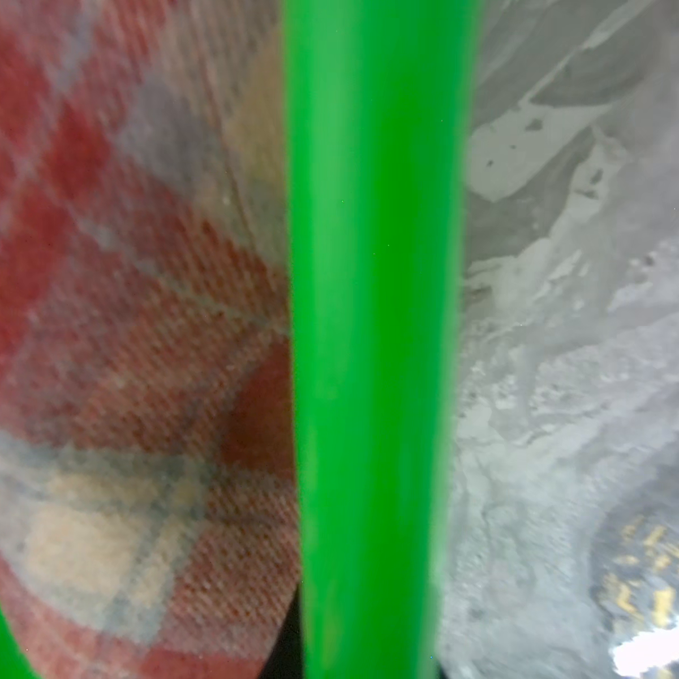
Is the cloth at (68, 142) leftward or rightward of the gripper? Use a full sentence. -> Relative to the end effector, the cloth falls on the left.
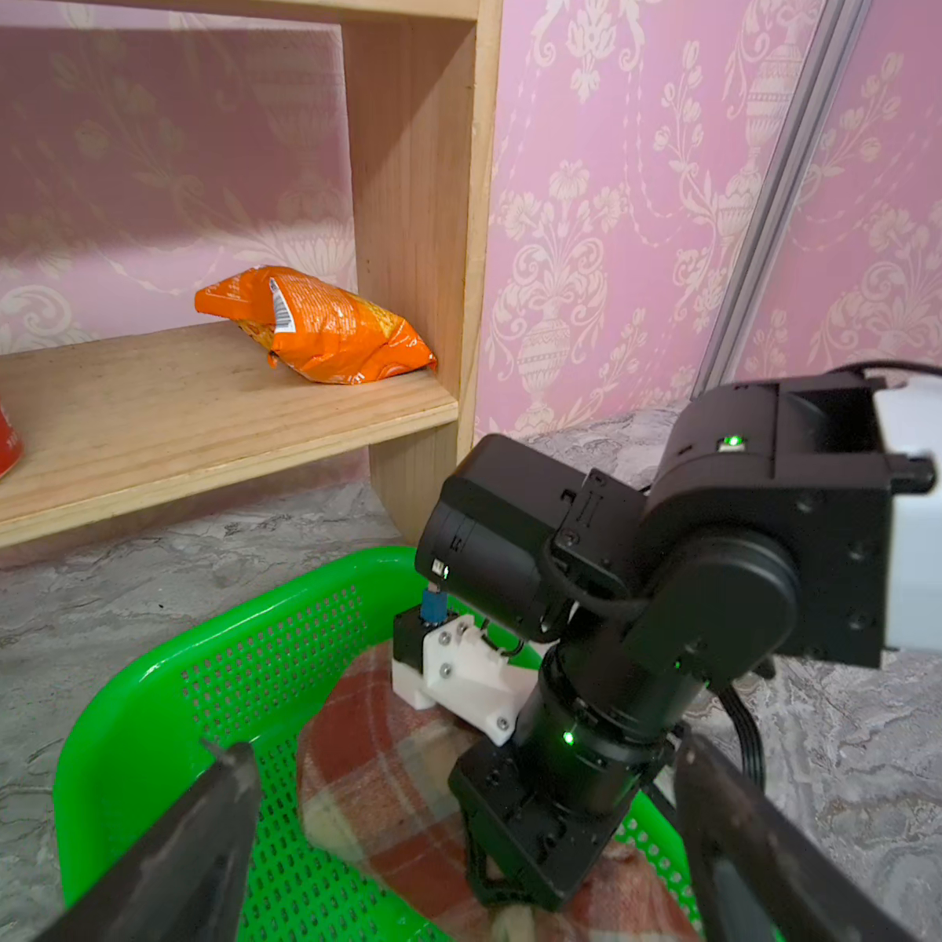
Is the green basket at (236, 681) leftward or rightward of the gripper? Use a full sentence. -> Relative to the end effector, the green basket falls on the left.
